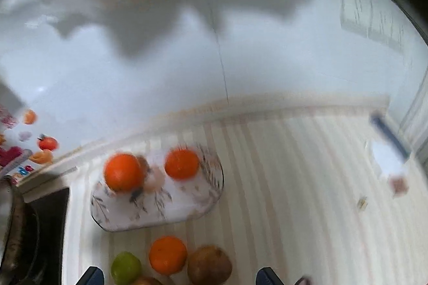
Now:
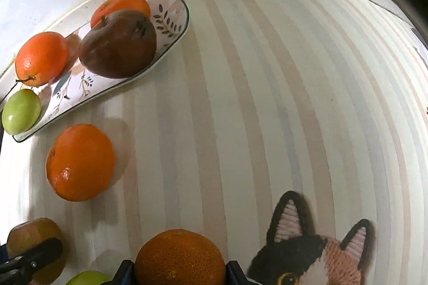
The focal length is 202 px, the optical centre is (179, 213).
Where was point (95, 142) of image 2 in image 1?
[182, 248]
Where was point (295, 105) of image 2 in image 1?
[270, 229]
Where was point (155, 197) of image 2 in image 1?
hidden
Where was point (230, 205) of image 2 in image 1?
[241, 277]
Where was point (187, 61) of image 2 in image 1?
[220, 204]
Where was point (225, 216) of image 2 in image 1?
[238, 281]
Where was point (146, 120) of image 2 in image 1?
[201, 236]
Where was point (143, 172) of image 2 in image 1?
hidden
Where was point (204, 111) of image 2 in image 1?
[229, 234]
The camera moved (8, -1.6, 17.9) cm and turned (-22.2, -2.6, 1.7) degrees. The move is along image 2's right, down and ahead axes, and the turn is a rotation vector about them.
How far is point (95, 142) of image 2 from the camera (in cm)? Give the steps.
Same point in image 1: (182, 248)
Lens distortion: too large to triangulate
Estimated depth ≈ 13.0 cm
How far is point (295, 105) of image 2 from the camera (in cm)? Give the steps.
Same point in image 1: (270, 229)
Lens distortion: too large to triangulate
Estimated depth ≈ 11.7 cm
